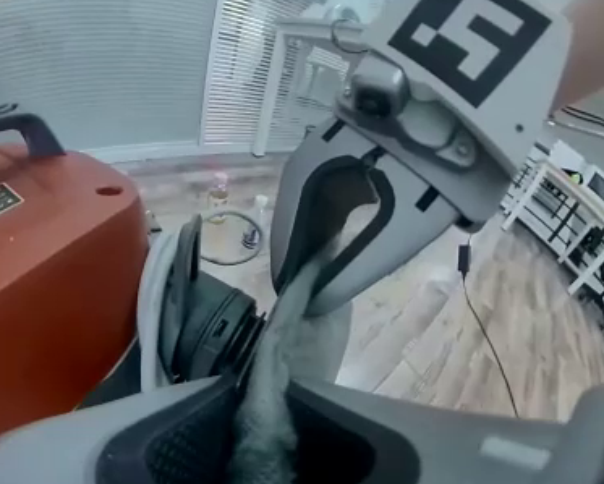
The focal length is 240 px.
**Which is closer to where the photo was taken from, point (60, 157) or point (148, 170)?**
point (60, 157)

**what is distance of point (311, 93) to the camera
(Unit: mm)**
1410

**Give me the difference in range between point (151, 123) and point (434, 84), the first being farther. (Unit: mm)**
853

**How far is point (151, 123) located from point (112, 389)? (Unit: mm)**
1233

